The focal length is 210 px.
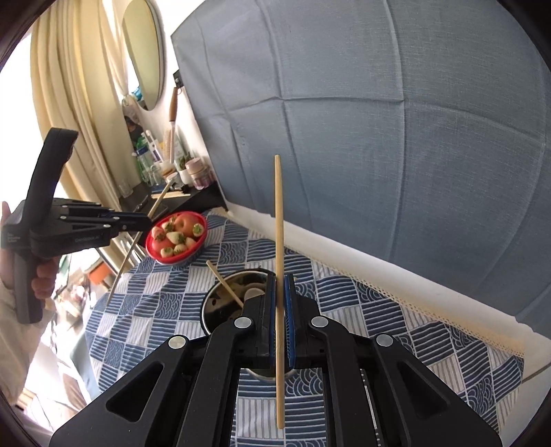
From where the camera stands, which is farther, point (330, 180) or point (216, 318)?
point (330, 180)

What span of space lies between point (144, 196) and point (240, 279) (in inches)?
32.50

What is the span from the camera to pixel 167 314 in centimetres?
40.8

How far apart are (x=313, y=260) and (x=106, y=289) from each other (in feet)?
6.74

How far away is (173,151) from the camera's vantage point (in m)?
0.56

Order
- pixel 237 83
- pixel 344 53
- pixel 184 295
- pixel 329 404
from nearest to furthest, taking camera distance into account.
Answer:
pixel 329 404 → pixel 344 53 → pixel 237 83 → pixel 184 295

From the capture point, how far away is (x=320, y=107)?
11.27 inches

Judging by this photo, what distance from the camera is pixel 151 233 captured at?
52.0 cm

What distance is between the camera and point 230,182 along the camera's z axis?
649mm

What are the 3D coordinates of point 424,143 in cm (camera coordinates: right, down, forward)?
(19.4, -11.1, 20.7)

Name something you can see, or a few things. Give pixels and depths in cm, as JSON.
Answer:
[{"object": "cup", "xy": [220, 302], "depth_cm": 24.6}]

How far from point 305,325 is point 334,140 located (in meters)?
0.30

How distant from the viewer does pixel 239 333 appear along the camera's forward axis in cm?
7.3

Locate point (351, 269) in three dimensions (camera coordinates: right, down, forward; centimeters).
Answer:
(16.8, 8.9, 43.8)

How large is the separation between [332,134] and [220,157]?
1.295ft

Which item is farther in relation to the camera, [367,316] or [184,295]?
[184,295]

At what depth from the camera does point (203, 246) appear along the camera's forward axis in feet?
1.78

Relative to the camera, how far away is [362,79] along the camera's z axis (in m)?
0.21
